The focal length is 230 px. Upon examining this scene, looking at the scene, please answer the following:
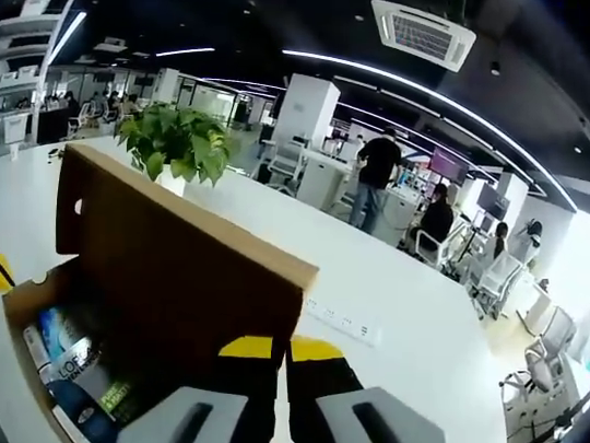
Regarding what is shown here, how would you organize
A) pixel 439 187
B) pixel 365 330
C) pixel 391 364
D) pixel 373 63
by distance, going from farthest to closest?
pixel 373 63 → pixel 439 187 → pixel 365 330 → pixel 391 364

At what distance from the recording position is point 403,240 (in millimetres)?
2666

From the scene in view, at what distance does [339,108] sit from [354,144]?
50.41 inches

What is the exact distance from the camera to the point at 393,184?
2837 mm

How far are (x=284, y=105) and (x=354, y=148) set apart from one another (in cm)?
202.1

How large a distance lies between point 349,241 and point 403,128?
5.847 m

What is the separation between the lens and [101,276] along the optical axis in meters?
0.204

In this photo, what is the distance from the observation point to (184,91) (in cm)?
558.4

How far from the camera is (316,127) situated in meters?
5.213

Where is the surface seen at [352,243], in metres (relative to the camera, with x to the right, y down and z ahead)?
(0.210, 0.078, 0.821)

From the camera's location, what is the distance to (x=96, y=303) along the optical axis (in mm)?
214

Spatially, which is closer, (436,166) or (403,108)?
(436,166)

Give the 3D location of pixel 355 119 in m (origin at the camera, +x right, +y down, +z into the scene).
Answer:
(1.682, -2.782, 5.729)

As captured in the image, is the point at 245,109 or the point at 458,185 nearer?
the point at 458,185

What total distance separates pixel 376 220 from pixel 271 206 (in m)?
2.250

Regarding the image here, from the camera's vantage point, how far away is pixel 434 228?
7.318 ft

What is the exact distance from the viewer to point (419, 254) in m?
2.232

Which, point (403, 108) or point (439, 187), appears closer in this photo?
point (439, 187)

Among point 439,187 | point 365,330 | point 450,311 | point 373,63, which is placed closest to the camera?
point 365,330

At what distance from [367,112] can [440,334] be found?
6.207m

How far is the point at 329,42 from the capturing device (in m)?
3.039

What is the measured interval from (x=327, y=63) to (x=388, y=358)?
5301 mm

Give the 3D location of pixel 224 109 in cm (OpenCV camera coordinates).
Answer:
(-191.1, -314.1, 568.6)
